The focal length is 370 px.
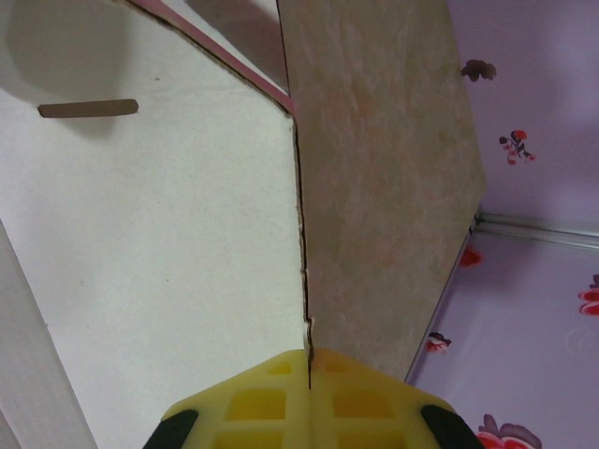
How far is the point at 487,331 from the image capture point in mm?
588

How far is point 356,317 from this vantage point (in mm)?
383

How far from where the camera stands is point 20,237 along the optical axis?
5.60 inches

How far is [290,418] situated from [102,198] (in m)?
0.102

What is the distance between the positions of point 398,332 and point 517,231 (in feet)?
1.149

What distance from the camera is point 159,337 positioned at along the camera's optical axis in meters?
0.139

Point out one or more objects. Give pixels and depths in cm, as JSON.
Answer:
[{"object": "paper box", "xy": [160, 243], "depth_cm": 12.5}]

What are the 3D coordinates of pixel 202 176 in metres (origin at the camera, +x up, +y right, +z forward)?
(0.015, -0.031, 0.114)

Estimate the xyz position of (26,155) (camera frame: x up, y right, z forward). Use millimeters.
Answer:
(25, -100, 130)

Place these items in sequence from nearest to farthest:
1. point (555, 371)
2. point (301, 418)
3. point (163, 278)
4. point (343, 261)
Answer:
point (301, 418)
point (163, 278)
point (343, 261)
point (555, 371)

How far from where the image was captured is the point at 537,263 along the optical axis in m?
0.613

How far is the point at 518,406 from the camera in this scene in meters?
0.507

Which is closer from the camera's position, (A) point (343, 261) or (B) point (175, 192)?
(B) point (175, 192)

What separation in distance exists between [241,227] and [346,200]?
232 mm

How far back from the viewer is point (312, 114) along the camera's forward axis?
289 mm

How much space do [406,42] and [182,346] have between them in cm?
36.7

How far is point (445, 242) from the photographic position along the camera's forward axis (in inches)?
21.05

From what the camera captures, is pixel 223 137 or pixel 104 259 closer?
pixel 223 137
